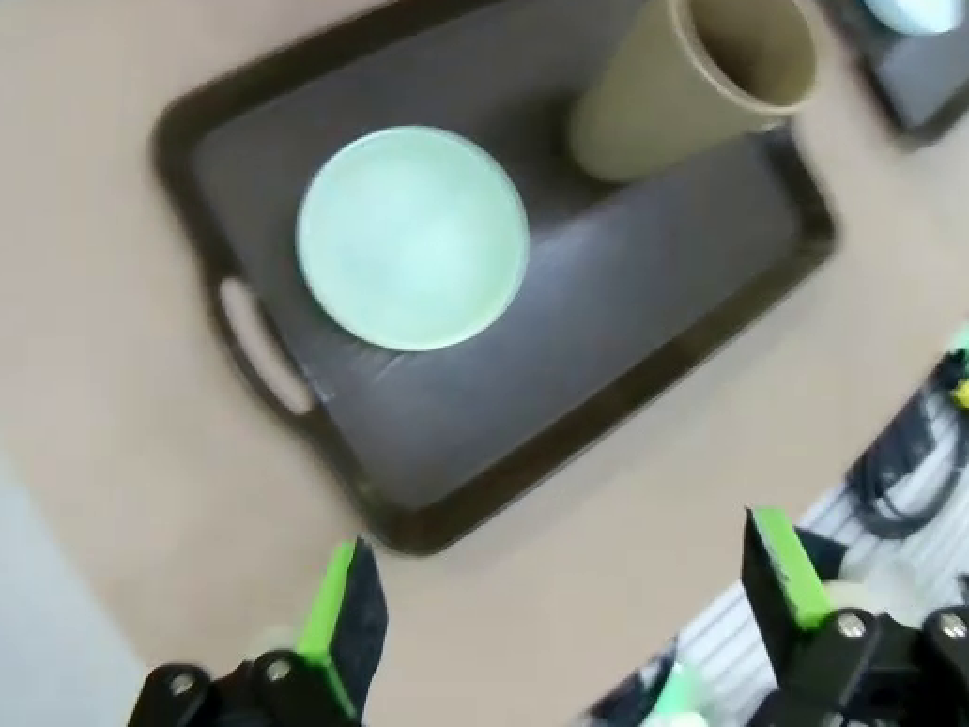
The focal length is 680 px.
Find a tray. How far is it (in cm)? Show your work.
Position in the image: (646, 271)
Edges: (360, 16), (626, 414)
Span in the image = √((626 − 360)² + (414 − 16)²) = 479 px
Physical span ≈ 29.9 cm
Depth = focal length × physical span / span in the image = 680 × 29.9 / 479 = 42.4 cm
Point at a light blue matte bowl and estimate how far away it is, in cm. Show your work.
Position in the image: (414, 224)
Edges: (413, 126), (413, 350)
Span in the image = 350 − 126 = 224 px
Physical span ≈ 12.8 cm
Depth = focal length × physical span / span in the image = 680 × 12.8 / 224 = 38.9 cm
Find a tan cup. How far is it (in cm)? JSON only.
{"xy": [731, 51], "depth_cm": 34.7}
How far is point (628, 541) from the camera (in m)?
0.443
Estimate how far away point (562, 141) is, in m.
0.440
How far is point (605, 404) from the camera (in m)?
0.421
